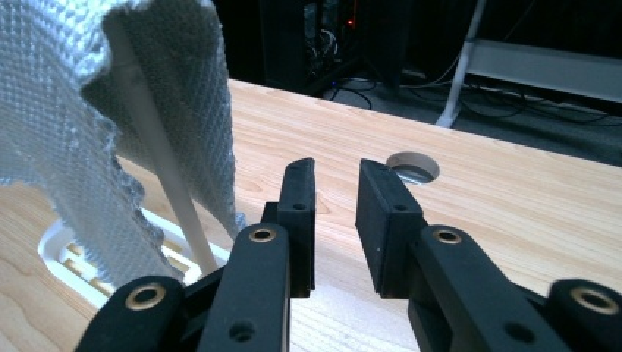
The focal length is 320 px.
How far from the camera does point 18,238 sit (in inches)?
10.10

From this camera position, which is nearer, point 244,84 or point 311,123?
point 311,123

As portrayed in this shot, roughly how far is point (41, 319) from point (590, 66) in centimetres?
156.1

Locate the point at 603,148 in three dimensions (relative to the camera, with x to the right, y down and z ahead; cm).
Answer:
(122.7, -11.3, 132.5)

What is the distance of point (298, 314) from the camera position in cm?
19.9

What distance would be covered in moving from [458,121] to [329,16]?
868 mm

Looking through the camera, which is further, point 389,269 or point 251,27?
point 251,27

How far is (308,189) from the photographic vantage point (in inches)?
3.38

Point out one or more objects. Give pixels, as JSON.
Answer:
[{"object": "cloth", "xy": [88, 110]}]

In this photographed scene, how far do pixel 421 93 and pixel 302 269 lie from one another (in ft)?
6.063

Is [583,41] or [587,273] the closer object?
[587,273]

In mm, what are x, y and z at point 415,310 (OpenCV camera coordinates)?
(25, 32, 74)

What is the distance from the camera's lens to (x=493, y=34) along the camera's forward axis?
4.735ft

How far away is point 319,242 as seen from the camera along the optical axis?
0.242 m

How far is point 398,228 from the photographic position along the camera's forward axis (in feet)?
0.248

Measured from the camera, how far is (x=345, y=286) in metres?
0.212

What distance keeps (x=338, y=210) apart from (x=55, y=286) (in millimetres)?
212

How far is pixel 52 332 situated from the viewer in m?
0.197
